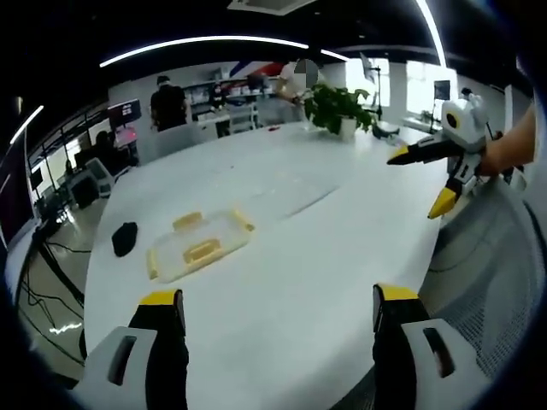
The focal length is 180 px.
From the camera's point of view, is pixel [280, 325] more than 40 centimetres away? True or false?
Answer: False
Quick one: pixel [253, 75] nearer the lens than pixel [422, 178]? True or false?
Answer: False
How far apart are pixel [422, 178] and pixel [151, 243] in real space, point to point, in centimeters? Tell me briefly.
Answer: About 75.7 centimetres, straight-line.
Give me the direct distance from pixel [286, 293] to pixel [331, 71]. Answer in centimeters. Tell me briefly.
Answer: Straight line: 649.7 centimetres.
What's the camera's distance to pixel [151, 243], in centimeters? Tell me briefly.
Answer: I'd estimate 29.4 centimetres.
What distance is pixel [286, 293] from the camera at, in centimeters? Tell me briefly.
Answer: Its depth is about 21.1 centimetres.
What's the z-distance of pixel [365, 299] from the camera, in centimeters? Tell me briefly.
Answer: Roughly 18.8 centimetres.
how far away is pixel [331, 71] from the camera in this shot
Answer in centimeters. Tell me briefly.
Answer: About 456.7 centimetres.
